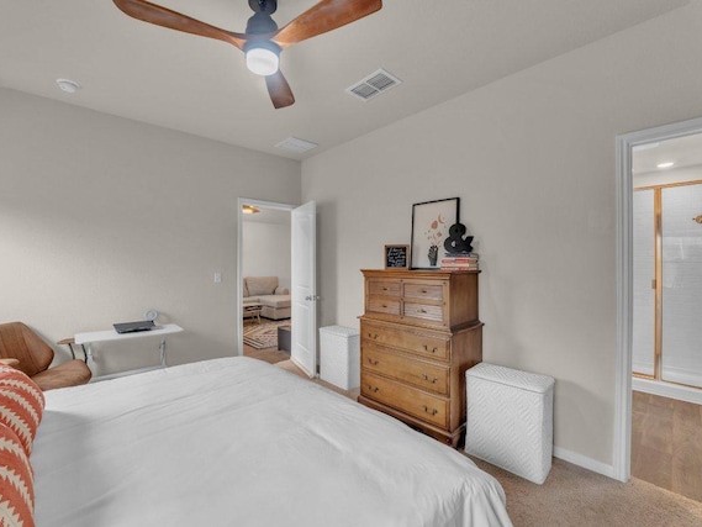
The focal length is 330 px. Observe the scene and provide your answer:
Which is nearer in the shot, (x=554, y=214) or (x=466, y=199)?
(x=554, y=214)

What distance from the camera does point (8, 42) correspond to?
6.72ft

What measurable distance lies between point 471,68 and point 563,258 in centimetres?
152

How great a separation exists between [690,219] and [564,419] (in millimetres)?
2709

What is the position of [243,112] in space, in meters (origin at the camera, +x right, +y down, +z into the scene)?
(-1.03, -1.43, 3.10)

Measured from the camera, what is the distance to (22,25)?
1895mm

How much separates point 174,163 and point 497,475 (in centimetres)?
402

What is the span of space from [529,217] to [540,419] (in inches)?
54.1

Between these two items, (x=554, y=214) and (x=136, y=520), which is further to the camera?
(x=554, y=214)

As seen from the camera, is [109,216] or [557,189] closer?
[557,189]

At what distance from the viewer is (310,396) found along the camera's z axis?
1639mm

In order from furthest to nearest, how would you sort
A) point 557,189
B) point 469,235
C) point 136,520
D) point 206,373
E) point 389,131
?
point 389,131 > point 469,235 > point 557,189 > point 206,373 > point 136,520

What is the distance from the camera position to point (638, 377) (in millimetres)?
3686

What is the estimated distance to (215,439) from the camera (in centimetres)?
124

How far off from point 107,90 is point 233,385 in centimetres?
268

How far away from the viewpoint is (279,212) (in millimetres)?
7610

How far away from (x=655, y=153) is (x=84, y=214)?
17.5 feet

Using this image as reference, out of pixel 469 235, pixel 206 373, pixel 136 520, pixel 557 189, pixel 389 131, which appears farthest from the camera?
pixel 389 131

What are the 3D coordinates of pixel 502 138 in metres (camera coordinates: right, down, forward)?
(1.18, -0.97, 2.63)

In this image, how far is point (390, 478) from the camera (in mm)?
1045

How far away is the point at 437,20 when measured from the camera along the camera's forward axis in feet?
6.44

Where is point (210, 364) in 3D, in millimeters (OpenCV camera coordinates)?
(-917, 657, 2113)

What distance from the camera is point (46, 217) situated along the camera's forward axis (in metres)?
2.82
